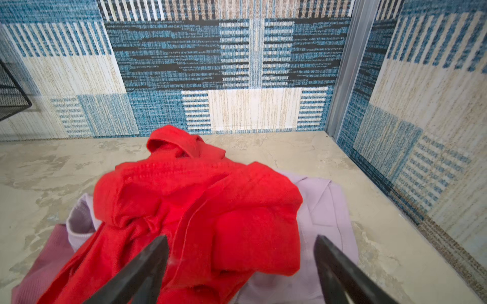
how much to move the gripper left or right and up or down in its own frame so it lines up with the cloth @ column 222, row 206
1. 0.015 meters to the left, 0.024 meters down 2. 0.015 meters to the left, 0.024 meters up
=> 1
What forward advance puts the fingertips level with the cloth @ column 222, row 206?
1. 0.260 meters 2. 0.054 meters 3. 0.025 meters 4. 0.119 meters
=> 2
